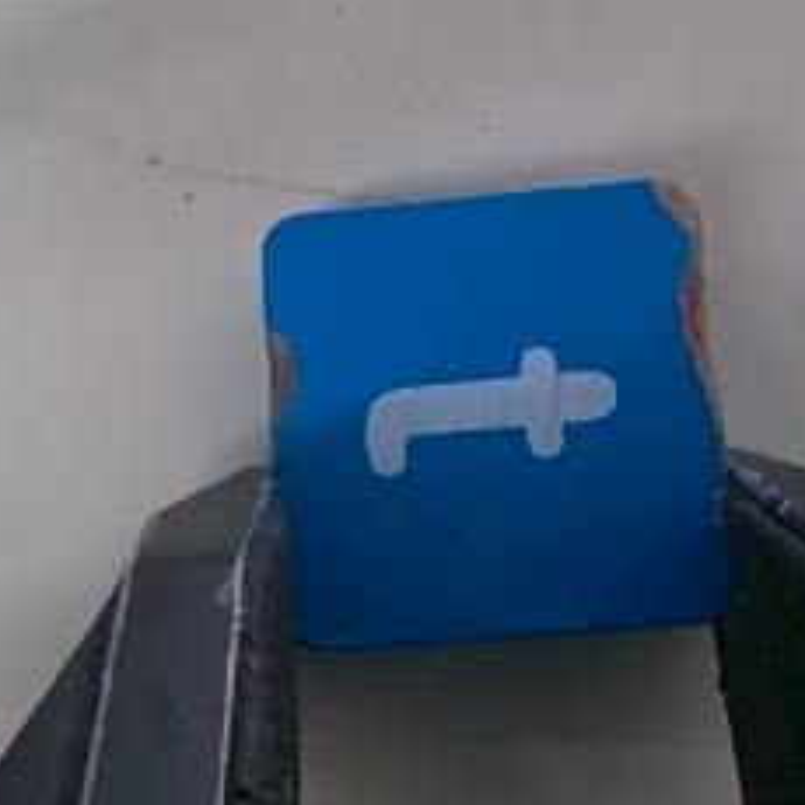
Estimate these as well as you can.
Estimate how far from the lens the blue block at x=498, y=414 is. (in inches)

3.7 in

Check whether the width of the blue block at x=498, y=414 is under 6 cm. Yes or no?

yes

